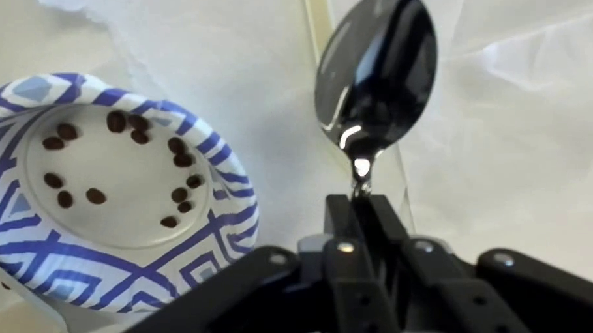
depth reading for pixel 332,161 (m): 0.261
farther of pixel 244,262 and pixel 592,256: pixel 592,256
pixel 533,107 depth from viewpoint (m): 0.247
pixel 201,21 distance to camera (m): 0.212
